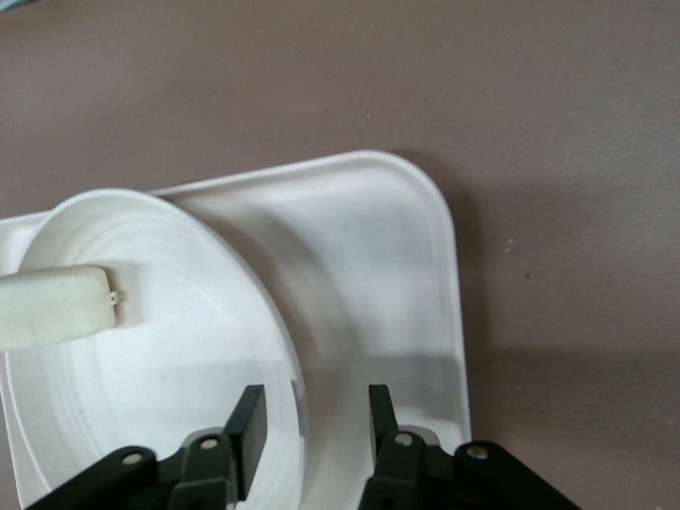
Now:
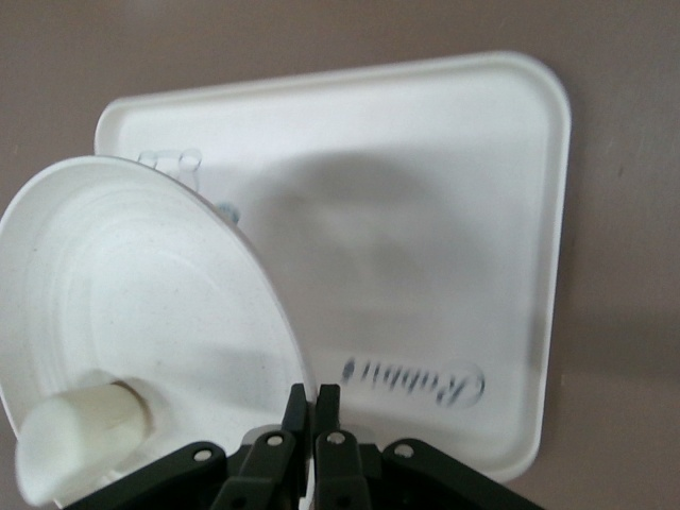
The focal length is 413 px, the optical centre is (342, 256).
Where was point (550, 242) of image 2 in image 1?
[459, 352]
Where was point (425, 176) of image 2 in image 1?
[312, 279]
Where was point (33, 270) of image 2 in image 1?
out of view
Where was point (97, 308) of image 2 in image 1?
out of view
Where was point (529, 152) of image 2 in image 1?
[419, 247]
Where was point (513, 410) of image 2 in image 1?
out of view
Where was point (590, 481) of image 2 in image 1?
out of view
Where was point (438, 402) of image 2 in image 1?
out of view
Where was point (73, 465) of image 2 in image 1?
out of view
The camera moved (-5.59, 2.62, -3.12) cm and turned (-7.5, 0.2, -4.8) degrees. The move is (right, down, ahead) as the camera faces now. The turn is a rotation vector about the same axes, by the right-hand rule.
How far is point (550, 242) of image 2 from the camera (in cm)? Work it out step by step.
Match in image 1: (459, 352)
Lens distortion: small
Without the rotation = (459, 352) rotated by (7.5, -0.2, 4.8) degrees = (449, 305)
Parallax in x = 449 - 550 = -101 px
Pixels from centre = 449 - 342 = 107 px
Depth = (focal length * move right - pixels from centre * move ahead) / parallax = (413 * (-5.59) - 107 * (-3.12)) / (-101) = (-2308.67 - (-333.84)) / (-101) = -1974.83 / (-101) = 19.6 cm
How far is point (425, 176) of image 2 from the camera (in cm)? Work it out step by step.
Match in image 1: (312, 279)
Lens distortion: small
Without the rotation = (312, 279) rotated by (7.5, -0.2, 4.8) degrees = (311, 222)
Parallax in x = 311 - 425 = -114 px
Pixels from centre = 311 - 342 = -31 px
Depth = (focal length * move right - pixels from centre * move ahead) / parallax = (413 * (-5.59) - (-31) * (-3.12)) / (-114) = (-2308.67 - 96.72) / (-114) = -2405.39 / (-114) = 21.1 cm
